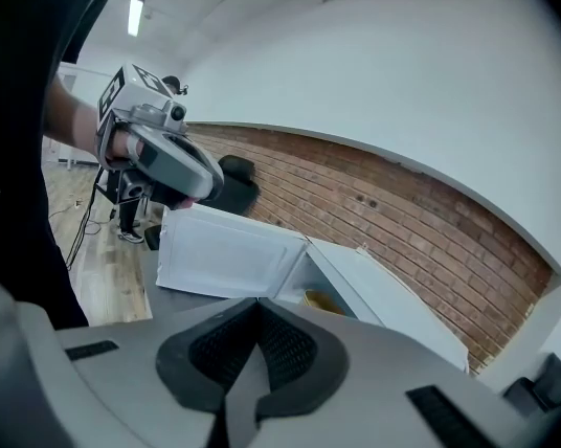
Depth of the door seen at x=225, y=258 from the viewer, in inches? 15 inches.
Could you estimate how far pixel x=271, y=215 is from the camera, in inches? 43 inches.
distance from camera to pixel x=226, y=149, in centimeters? 144 centimeters.
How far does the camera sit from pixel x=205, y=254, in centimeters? 35 centimeters.
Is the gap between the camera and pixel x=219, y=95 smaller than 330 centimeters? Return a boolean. True
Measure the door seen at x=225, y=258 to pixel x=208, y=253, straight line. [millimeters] 43 millimeters.
